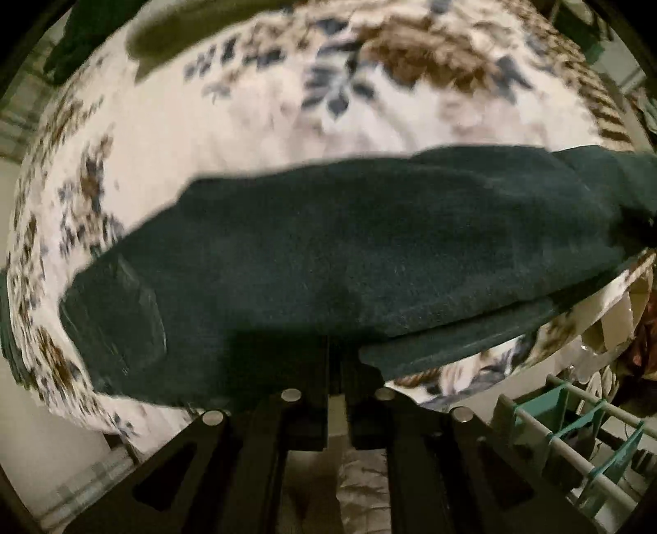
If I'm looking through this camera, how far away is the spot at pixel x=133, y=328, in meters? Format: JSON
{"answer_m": 0.179}
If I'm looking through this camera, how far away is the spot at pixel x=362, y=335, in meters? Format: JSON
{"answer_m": 0.144}
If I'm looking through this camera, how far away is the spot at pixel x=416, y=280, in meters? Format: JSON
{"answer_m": 0.143}
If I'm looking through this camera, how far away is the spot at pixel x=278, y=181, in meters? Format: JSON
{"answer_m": 0.169}
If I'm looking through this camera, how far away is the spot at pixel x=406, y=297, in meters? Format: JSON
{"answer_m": 0.143}
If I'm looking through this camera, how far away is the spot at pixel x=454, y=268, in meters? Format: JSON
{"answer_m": 0.140}
